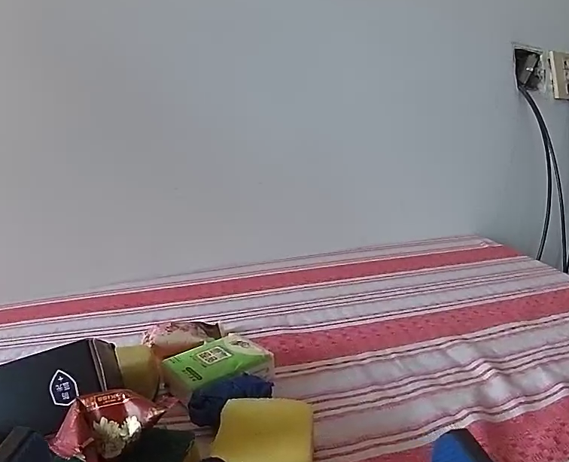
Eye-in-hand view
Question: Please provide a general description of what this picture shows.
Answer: The picture shows a group of small boxes, shiny wrapped packets and yellow blocks on a surface covered with a red and white striped cloth, in front of a plain wall with an electrical fitting at the right.

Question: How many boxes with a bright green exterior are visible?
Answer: There is one bright green box visible.

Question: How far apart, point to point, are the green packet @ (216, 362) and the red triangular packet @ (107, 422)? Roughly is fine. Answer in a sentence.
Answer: Measured point to point, the green packet @ (216, 362) and the red triangular packet @ (107, 422) are 12 cm apart.

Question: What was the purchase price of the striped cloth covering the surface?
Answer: The photo cannot reveal that.

